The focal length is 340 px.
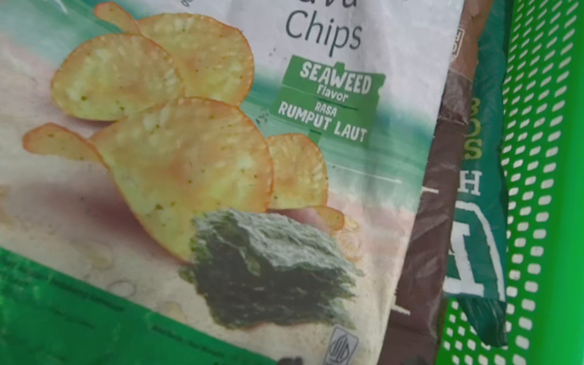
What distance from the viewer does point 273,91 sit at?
0.494 feet

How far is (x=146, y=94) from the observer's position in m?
0.150

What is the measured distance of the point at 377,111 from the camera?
0.137m

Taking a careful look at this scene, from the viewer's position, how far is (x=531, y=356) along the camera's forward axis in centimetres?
12.4

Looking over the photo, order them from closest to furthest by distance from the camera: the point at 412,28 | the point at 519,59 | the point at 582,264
1. the point at 582,264
2. the point at 412,28
3. the point at 519,59

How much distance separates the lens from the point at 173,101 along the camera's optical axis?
149 mm

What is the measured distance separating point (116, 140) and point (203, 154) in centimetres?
3.4

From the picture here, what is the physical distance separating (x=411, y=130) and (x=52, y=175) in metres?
0.137

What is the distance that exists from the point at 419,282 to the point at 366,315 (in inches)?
0.99

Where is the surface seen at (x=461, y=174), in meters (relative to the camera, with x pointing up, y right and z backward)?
(0.003, 0.078, -0.147)

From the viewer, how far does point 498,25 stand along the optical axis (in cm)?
17.4

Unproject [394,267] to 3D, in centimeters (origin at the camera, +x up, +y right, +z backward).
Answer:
(-3.0, 3.9, -12.6)

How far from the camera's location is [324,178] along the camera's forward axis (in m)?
0.140

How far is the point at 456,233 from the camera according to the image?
0.139 metres

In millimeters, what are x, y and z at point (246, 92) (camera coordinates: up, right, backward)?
(37, -18, -152)

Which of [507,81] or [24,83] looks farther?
[507,81]

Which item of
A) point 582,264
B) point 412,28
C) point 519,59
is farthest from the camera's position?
point 519,59

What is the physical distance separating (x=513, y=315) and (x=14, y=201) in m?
0.196

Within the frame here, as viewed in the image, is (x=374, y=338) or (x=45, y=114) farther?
(x=45, y=114)

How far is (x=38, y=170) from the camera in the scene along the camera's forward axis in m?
0.140

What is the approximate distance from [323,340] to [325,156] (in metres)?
0.065

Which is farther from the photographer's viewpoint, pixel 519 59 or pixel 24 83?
pixel 519 59

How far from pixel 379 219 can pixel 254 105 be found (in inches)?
2.73
